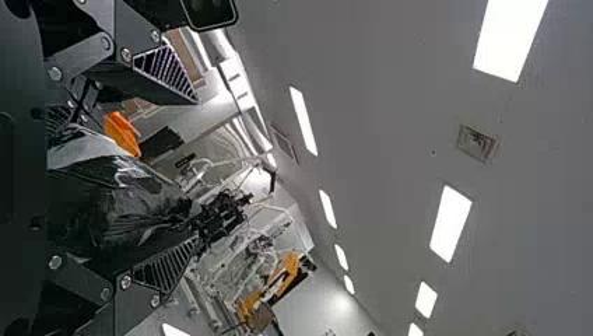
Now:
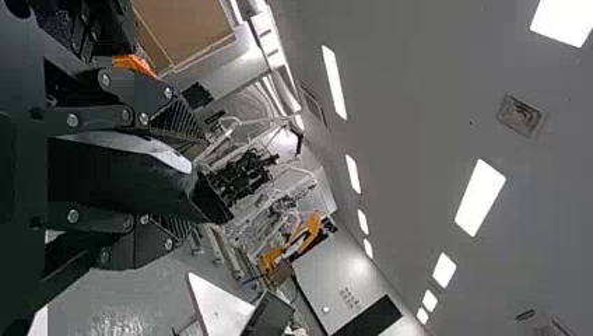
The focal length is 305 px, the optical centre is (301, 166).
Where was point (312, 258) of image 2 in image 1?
[293, 300]
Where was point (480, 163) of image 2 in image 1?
[446, 188]
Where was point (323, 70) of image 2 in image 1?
[292, 110]
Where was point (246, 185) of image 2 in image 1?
[221, 227]
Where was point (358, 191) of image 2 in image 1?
[334, 225]
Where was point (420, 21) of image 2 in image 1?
[378, 62]
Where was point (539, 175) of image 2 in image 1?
[500, 197]
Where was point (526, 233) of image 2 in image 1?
[497, 253]
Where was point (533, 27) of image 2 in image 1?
[475, 65]
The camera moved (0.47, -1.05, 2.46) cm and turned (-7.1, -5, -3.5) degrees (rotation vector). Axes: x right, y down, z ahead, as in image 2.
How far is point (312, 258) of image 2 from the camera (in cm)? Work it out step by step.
In image 1: (293, 300)
Lens distortion: small
Without the rotation = (293, 300) rotated by (7.1, 5, 3.5) degrees = (313, 257)
Shift in x = 313 - 312 = 1 px, too small to triangulate
Estimated depth: about 867.6 cm
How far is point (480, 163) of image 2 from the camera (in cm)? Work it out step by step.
In image 1: (446, 188)
Lens distortion: small
Without the rotation = (446, 188) rotated by (7.1, 5, 3.5) degrees = (479, 160)
Shift in y = 160 - 163 = -3 px, too small to triangulate
Estimated depth: about 252.5 cm
